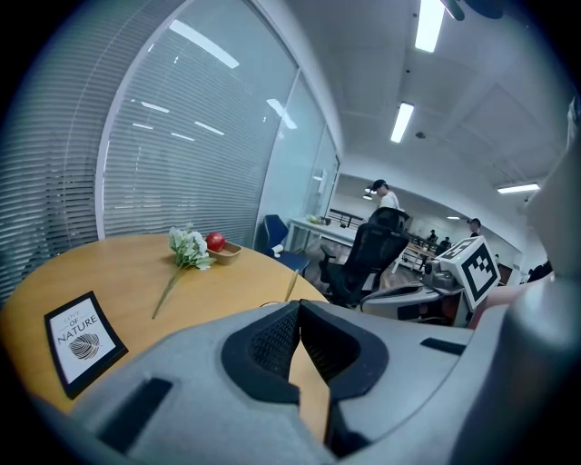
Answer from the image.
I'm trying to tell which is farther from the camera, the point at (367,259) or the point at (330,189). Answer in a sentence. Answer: Checking the point at (367,259) against the point at (330,189), the farther from the camera turns out to be the point at (330,189).
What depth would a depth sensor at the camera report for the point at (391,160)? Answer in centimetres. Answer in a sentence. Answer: The depth of the point at (391,160) is 310.4 cm.
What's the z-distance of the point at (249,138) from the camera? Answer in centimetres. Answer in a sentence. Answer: Seen from the camera, the point at (249,138) lies at a depth of 84.5 cm.
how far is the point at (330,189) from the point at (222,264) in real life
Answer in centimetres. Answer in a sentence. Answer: The distance separating the point at (222,264) and the point at (330,189) is roughly 365.2 cm.
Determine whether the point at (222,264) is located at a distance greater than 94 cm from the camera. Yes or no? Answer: no
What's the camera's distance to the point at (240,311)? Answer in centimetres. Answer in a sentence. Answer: The point at (240,311) lies at roughly 29.9 cm from the camera.
